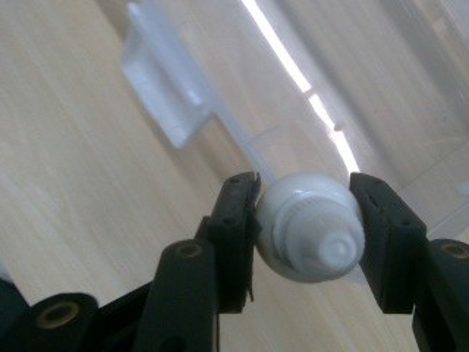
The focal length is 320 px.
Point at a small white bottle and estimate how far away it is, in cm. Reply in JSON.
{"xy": [312, 239], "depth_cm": 7.5}
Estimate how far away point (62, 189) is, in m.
0.26
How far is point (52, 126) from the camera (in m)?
0.26
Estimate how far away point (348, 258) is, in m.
0.07
